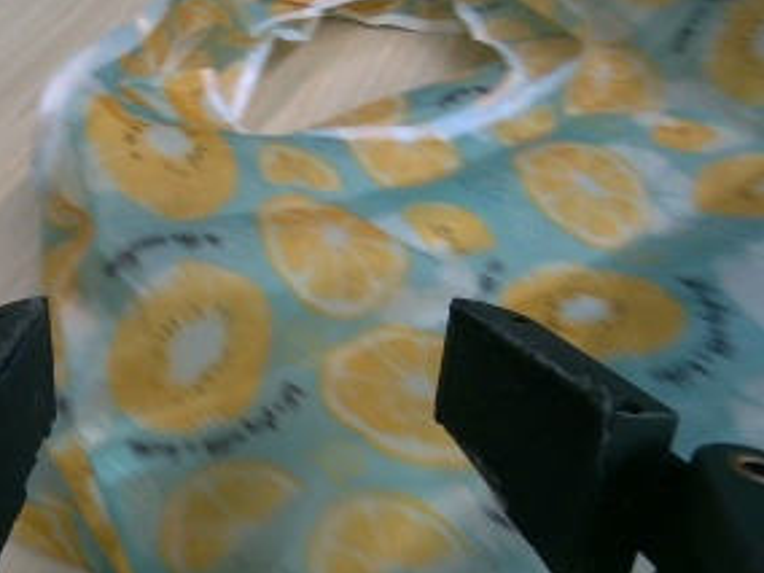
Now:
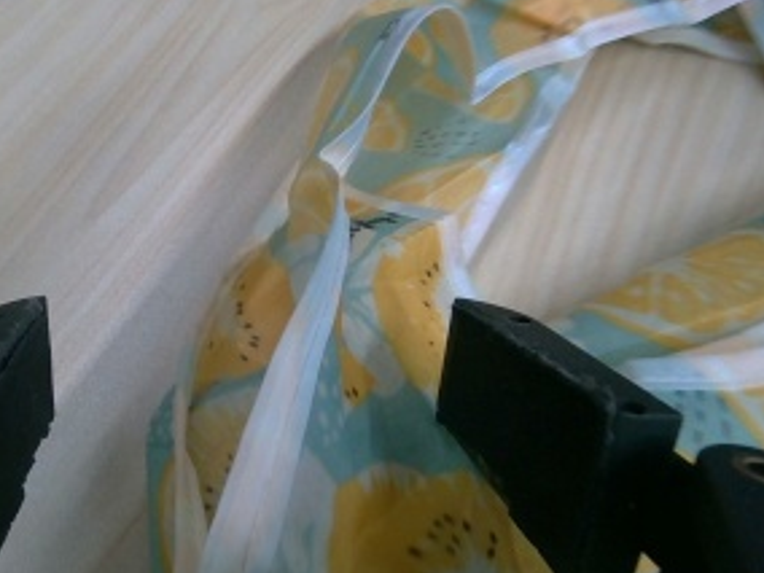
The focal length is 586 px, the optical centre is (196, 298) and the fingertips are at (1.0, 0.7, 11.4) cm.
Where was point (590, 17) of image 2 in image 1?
out of view
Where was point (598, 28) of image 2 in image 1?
[326, 1]
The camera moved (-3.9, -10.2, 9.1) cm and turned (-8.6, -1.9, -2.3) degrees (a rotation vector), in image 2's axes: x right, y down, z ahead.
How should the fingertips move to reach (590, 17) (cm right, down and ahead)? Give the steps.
In image 1: out of view, so can't triangulate
Estimated depth ≈ 17.6 cm
Right of the camera ≈ 12.0 cm
Down from the camera ≈ -8.6 cm
From the fingertips = (right, down, depth) - fingertips = (12.0, -8.6, 17.6) - (1.0, 0.7, 11.4) = (11.0, -9.3, 6.2) cm
Would the fingertips close on that exact spot? no
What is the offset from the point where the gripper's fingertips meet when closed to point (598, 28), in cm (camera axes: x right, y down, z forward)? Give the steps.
In image 1: (326, 1)
Lens distortion: small
With the camera's turn undone = (326, 1) rotated by (8.6, 1.9, 2.3) degrees = (375, -116)
Parallax in x = 375 - 598 = -223 px
Pixels from centre = 375 - 196 = 179 px
Depth = (focal length × move right - pixels from centre × move ahead) / parallax = (586 × (-3.9) - 179 × 9.1) / (-223) = (-2285.4 - 1628.9) / (-223) = -3914.3 / (-223) = 17.6 cm
Right of the camera ≈ 12.2 cm
Down from the camera ≈ -8.2 cm
From the fingertips = (right, down, depth) - fingertips = (12.2, -8.2, 17.6) - (1.0, 0.7, 11.4) = (11.2, -8.9, 6.2) cm
Would the fingertips close on that exact spot? no
